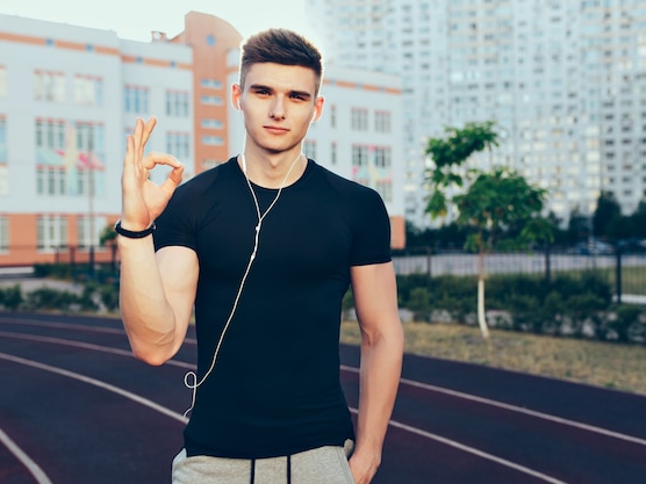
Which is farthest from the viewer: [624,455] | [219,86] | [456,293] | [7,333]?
[219,86]

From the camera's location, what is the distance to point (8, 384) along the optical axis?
9.14 m

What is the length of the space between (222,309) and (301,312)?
0.75 feet

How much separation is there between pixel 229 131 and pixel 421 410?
44.3m

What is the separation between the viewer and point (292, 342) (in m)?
1.82

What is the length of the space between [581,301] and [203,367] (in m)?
13.2

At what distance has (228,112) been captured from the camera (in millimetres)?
49181

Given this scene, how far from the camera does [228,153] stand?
4940cm

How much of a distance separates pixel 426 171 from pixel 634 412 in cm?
623

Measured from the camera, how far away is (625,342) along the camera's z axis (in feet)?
41.6

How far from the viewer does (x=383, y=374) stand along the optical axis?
2.05 metres

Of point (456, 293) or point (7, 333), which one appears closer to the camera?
point (7, 333)

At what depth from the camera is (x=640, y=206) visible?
260 ft

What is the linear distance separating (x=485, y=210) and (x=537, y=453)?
6.80 m

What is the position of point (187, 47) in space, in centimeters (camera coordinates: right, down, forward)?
(-1006, -1450, 4632)

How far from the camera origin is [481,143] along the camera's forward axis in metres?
11.9

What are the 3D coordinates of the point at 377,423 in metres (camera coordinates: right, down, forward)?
(0.17, 0.59, 2.03)

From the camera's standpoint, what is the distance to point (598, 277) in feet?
57.1

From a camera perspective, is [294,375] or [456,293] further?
[456,293]

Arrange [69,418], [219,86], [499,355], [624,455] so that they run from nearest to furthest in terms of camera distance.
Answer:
[624,455] < [69,418] < [499,355] < [219,86]

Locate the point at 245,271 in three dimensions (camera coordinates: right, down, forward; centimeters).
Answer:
(-22, 8, 179)

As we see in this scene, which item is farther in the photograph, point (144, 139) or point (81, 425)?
point (81, 425)

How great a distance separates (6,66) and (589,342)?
3735 cm
